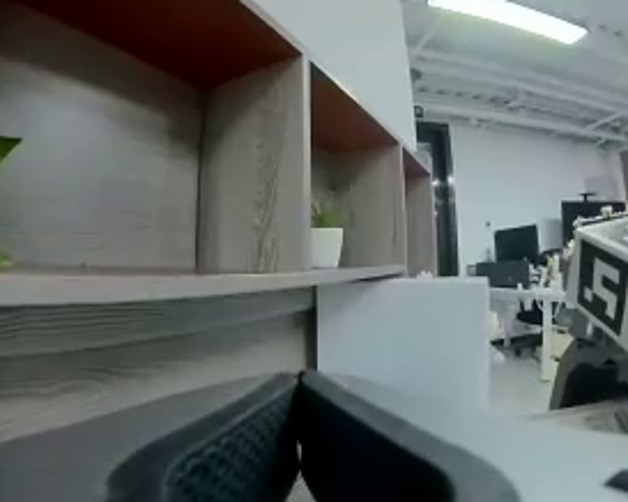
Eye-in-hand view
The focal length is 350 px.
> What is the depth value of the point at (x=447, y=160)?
149.0 in
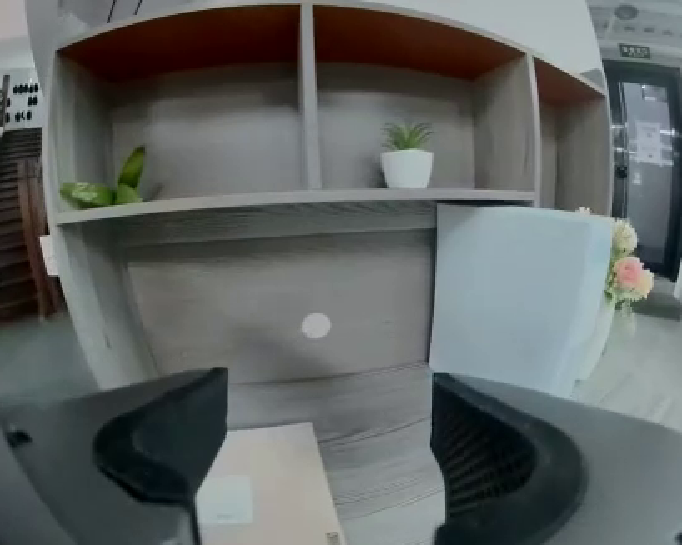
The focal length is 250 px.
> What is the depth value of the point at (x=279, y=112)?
12.7 in
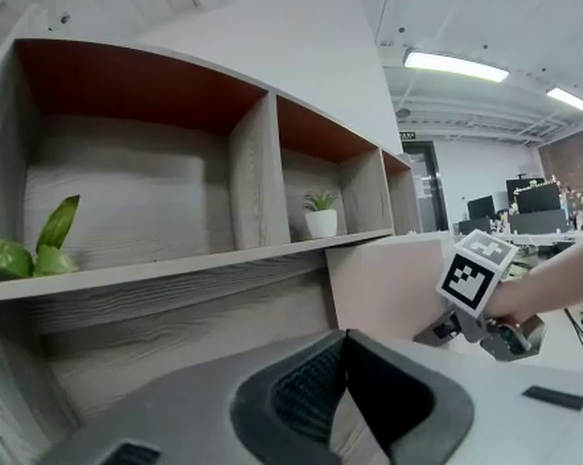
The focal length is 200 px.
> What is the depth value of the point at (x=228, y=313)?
12.2 in
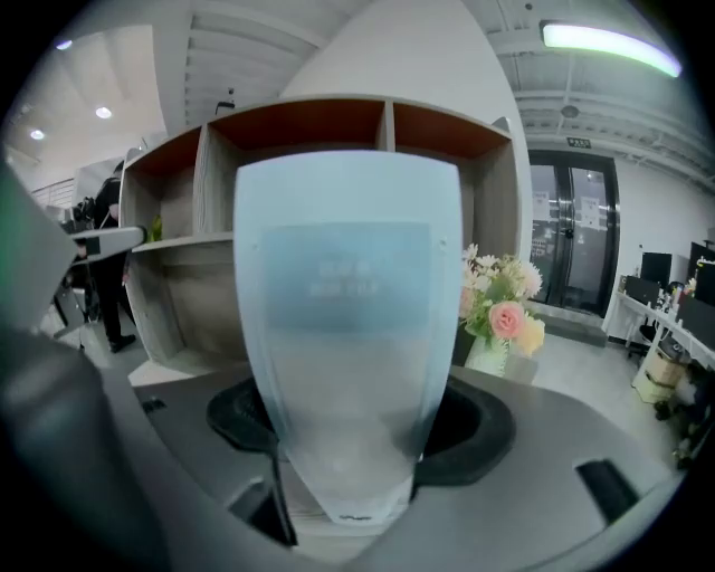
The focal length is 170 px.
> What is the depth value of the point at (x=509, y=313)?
5.9 in
